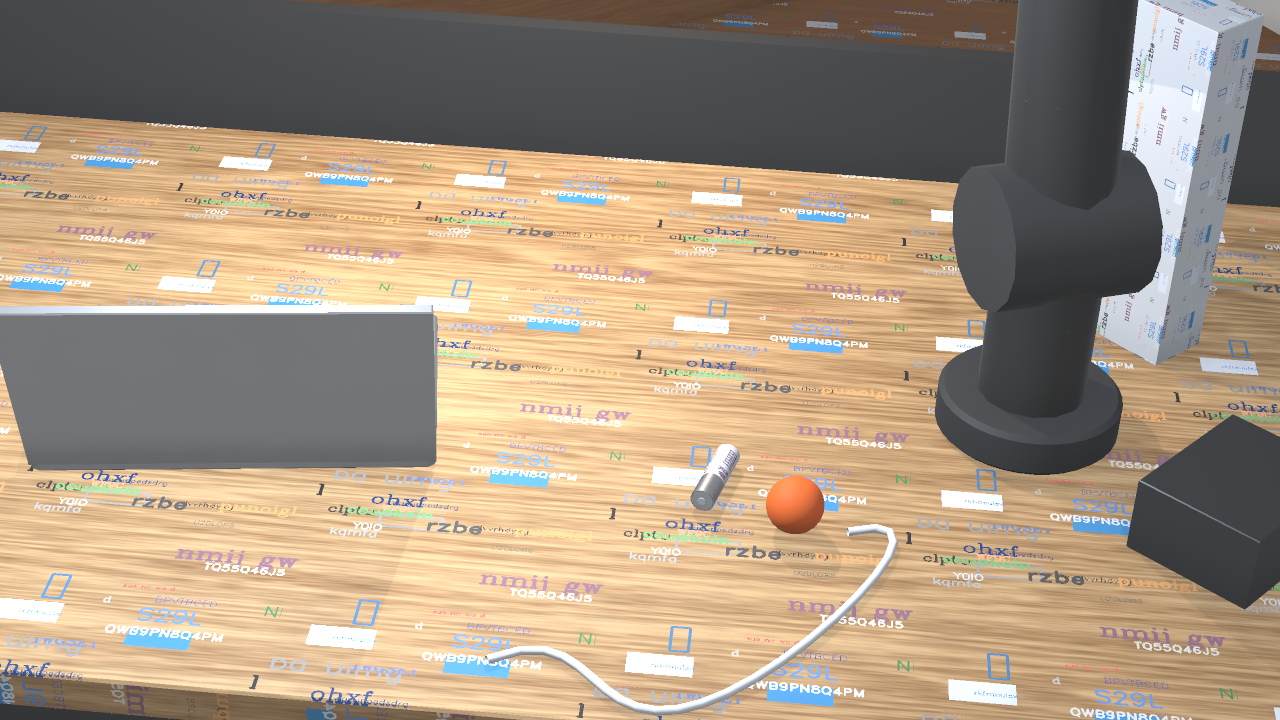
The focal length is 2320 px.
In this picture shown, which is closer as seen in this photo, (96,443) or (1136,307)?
(96,443)

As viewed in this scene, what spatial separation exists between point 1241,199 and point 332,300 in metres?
0.859

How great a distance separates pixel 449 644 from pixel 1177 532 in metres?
0.527

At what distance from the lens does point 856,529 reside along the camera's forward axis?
1704 millimetres

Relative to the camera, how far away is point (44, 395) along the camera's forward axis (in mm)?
1658

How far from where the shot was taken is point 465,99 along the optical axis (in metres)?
2.195

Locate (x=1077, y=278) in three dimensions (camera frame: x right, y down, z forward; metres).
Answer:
(0.320, -0.060, 1.703)

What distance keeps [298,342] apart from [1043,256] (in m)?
0.537

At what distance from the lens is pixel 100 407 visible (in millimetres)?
1674

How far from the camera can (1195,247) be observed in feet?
6.141

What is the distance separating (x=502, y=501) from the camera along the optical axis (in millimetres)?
1726

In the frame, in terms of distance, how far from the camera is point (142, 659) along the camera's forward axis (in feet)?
5.124

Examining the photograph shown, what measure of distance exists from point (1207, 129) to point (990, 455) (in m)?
0.306

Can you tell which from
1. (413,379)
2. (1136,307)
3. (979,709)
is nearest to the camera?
(979,709)

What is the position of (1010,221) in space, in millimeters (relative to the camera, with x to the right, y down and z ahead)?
(267, -100, 1676)

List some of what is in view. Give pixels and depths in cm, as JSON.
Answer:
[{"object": "box", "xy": [1215, 512], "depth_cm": 164.5}]

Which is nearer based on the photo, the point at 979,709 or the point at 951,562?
the point at 979,709

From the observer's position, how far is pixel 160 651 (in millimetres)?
1569
